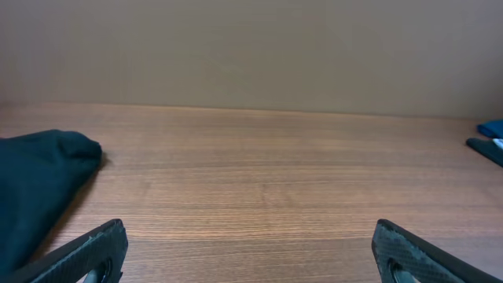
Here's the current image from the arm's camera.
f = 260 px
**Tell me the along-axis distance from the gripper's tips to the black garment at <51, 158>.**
~0.222 m

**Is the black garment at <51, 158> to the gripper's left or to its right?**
Left

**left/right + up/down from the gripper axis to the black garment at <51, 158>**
0.268 m left; 0.096 m down

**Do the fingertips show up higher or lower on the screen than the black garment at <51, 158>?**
Lower

